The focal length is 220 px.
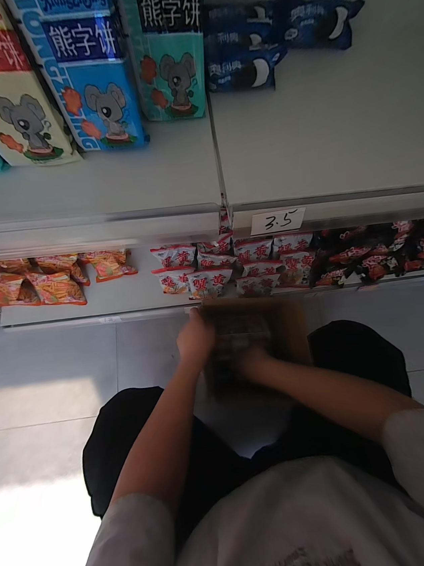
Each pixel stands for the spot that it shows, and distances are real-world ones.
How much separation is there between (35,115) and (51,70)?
47mm

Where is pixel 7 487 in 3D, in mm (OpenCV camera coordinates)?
(-664, 661, 695)

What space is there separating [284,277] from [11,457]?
1.072m

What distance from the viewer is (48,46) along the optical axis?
205 mm

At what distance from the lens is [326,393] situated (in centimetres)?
45.9

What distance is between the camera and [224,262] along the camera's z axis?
2.245ft

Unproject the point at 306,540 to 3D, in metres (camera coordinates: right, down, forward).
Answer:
(0.100, 0.274, 0.235)

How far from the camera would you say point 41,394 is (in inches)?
31.03

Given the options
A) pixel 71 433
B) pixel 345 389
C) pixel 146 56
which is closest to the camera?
pixel 146 56

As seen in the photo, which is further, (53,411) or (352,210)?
(53,411)

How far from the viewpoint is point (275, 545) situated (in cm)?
24.1

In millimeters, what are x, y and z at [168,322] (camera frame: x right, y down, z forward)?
(-203, 184, 1010)

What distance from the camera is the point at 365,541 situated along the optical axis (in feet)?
0.703

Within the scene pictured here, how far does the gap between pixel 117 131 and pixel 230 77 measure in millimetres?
176

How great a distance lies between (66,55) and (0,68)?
64mm

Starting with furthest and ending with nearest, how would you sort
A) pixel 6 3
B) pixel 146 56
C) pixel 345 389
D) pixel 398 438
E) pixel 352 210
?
pixel 352 210
pixel 345 389
pixel 398 438
pixel 146 56
pixel 6 3

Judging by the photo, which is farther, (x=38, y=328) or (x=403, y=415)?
(x=38, y=328)

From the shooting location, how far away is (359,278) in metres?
0.801

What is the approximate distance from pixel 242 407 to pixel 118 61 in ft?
2.608

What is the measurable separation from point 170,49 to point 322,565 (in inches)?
21.94

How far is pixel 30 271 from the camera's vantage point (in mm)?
719

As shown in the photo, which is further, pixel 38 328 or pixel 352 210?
pixel 38 328

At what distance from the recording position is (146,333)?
3.070 ft
